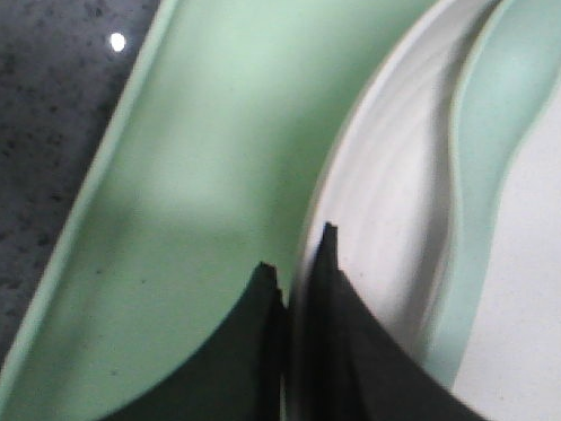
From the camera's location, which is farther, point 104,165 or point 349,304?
point 104,165

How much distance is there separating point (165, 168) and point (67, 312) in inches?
1.63

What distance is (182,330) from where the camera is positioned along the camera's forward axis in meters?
0.147

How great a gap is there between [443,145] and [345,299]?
0.086 m

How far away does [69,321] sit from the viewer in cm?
13.1

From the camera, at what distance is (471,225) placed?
0.175 m

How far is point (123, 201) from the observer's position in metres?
0.138

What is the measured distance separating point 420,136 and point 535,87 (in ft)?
0.161

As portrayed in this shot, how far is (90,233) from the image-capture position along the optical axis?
132 millimetres

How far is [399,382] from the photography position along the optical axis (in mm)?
78

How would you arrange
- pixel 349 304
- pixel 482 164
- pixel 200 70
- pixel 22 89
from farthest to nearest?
pixel 482 164, pixel 200 70, pixel 22 89, pixel 349 304

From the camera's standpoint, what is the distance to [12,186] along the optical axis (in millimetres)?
129

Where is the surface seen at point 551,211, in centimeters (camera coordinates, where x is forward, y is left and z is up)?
(19.5, -9.7, 0.0)

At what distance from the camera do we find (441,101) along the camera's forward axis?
169 millimetres

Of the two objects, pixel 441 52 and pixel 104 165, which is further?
pixel 441 52

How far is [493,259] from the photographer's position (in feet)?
0.602

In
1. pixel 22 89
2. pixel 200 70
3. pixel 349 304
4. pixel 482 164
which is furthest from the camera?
pixel 482 164

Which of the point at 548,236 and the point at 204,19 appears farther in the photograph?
the point at 548,236

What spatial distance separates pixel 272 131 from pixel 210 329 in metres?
0.058

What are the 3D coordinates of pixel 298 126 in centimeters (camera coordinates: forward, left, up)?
(16.7, -0.5, 2.5)

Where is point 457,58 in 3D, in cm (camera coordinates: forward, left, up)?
(16.9, -5.5, 4.7)

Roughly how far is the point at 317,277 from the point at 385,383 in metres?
0.043
